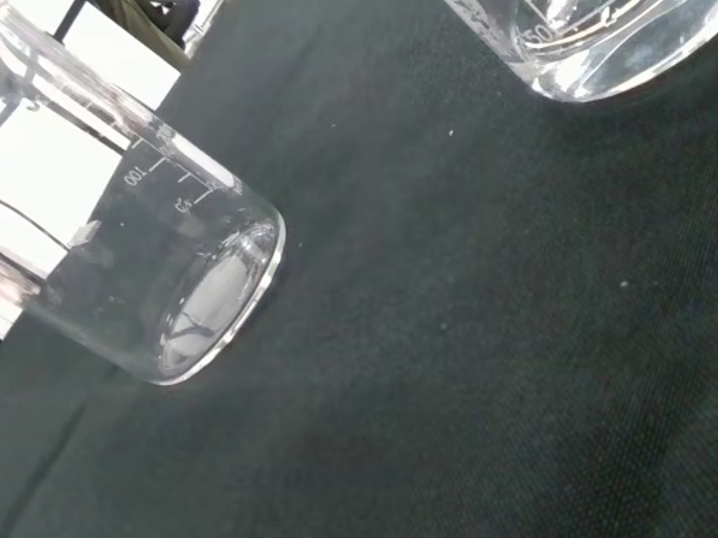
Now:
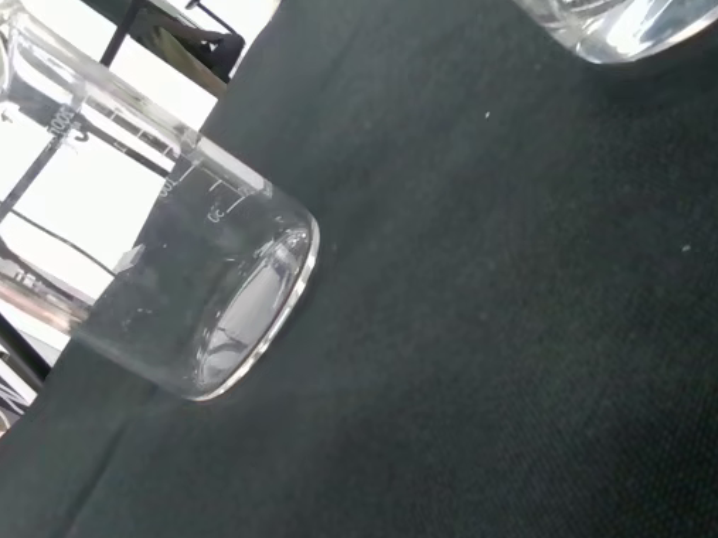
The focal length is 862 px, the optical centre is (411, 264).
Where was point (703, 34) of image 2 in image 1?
[647, 85]
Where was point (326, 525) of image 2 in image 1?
[292, 511]
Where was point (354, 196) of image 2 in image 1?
[320, 196]
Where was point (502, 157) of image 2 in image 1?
[463, 177]
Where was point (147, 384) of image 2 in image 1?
[108, 364]
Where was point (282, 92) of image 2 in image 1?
[244, 78]
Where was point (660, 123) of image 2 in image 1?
[607, 164]
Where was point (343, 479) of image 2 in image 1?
[309, 469]
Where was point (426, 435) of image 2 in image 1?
[388, 434]
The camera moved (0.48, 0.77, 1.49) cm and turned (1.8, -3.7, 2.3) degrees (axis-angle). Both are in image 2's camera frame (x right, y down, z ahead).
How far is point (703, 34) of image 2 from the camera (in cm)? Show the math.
Same point in image 1: (647, 85)
Lens distortion: small
Without the rotation = (647, 85) rotated by (-1.8, 3.7, -2.3) degrees = (699, 99)
Parallax in y = 99 - 34 = 65 px
Pixels from centre = 99 - 264 = -165 px
Depth = (focal length * move down - pixels from centre * move ahead) / parallax = (862 * 0.77 - (-165) * 1.49) / 65 = (663.74 - (-245.85)) / 65 = 909.59 / 65 = 14.0 cm
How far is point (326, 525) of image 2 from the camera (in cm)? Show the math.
Same point in image 1: (292, 511)
Lens distortion: small
Without the rotation = (292, 511) rotated by (-1.8, 3.7, -2.3) degrees = (358, 542)
Parallax in x = 358 - 326 = 32 px
Pixels from centre = 358 - 411 = -53 px
Depth = (focal length * move right - pixels from centre * move ahead) / parallax = (862 * 0.48 - (-53) * 1.49) / 32 = (413.76 - (-78.97)) / 32 = 492.73 / 32 = 15.4 cm
